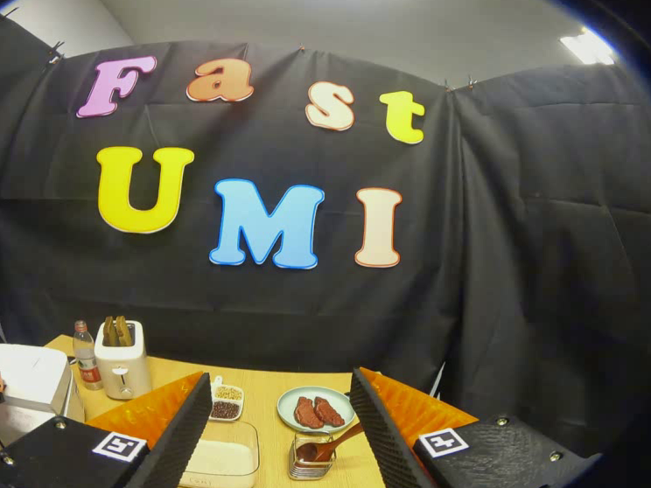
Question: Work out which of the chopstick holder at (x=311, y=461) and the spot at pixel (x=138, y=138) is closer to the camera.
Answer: chopstick holder at (x=311, y=461)

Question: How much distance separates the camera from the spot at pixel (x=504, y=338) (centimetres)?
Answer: 75.1

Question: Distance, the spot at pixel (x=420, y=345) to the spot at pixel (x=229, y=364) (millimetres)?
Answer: 693

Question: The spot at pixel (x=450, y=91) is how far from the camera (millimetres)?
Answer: 1085

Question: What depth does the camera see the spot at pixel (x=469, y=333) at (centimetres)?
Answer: 86.0

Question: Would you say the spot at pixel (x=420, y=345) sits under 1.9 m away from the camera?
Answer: yep

